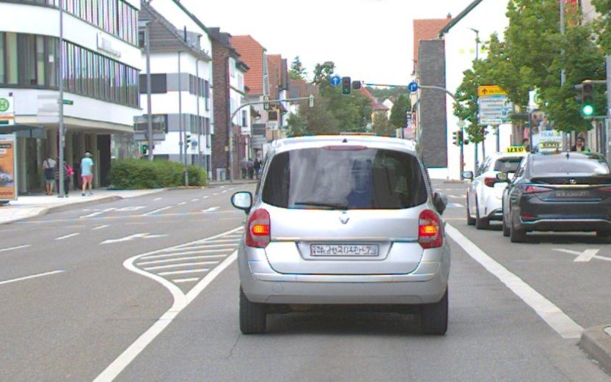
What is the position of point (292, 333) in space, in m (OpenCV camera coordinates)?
(-0.10, 1.14, 20.09)

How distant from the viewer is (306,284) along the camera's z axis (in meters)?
18.8

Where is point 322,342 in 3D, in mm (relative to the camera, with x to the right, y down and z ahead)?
(131, 1146, 19078)

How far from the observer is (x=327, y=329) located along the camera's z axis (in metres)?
20.0

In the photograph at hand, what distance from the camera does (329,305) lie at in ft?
61.9

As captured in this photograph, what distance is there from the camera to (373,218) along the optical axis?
18.9m

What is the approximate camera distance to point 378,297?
18811 millimetres

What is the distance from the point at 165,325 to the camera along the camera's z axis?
20769 millimetres

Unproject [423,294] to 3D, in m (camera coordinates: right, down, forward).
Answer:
(0.89, 0.77, 18.87)

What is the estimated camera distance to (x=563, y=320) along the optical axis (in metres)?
21.5

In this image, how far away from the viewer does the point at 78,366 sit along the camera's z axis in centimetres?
1708

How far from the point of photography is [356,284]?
18796mm
